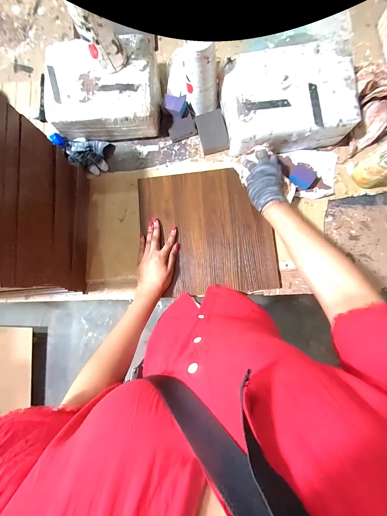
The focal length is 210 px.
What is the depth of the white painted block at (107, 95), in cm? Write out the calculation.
Endpoints: (43, 87), (160, 87)
True size ≈ 29.7 cm
Apparent size = 160 - 43 = 117 px
Distance from the camera = focal length · true size / apparent size = 210 · 29.7 / 117 = 53.3 cm
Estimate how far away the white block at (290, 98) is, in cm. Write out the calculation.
Endpoints: (219, 98), (357, 98)
True size ≈ 32.4 cm
Apparent size = 357 - 219 = 138 px
Distance from the camera = focal length · true size / apparent size = 210 · 32.4 / 138 = 49.3 cm
